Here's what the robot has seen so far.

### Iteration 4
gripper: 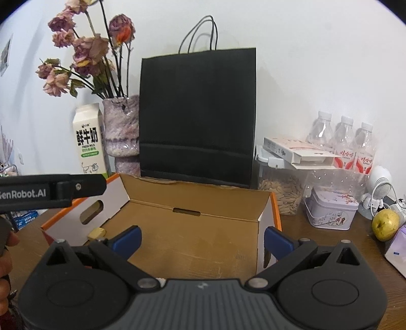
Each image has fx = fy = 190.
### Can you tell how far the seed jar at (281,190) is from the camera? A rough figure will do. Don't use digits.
thirty-five centimetres


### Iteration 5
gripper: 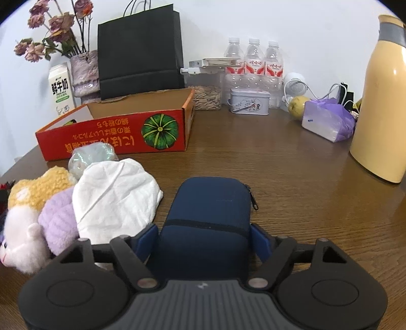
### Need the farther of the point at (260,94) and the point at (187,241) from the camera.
the point at (260,94)


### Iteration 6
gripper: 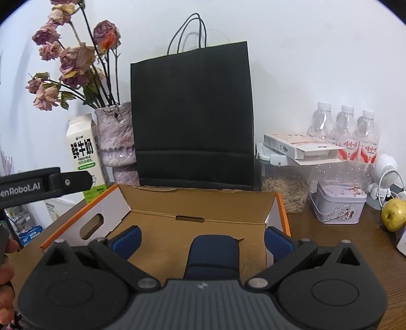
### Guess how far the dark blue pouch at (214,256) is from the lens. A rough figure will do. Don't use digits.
twenty-four centimetres


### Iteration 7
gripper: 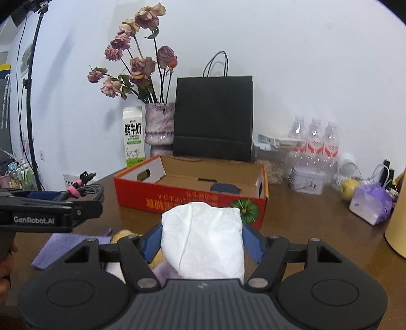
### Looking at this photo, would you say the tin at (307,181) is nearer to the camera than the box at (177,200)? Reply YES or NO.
NO

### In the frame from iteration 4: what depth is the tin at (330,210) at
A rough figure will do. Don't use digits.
thirty-one centimetres

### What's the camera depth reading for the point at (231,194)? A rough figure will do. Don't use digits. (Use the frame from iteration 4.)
thirty-four centimetres

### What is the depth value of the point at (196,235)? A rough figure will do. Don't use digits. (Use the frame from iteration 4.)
thirty-two centimetres

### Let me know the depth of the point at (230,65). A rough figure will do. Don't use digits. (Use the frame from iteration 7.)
fifty-seven centimetres

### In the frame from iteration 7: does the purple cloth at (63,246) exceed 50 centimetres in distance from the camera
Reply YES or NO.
NO

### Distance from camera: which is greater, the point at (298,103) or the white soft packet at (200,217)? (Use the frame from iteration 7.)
the point at (298,103)

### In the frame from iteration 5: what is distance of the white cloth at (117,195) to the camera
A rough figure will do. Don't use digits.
fifteen centimetres

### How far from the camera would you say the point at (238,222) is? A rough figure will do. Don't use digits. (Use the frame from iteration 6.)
thirty-four centimetres

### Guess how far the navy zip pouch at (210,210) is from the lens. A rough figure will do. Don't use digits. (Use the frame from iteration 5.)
fourteen centimetres

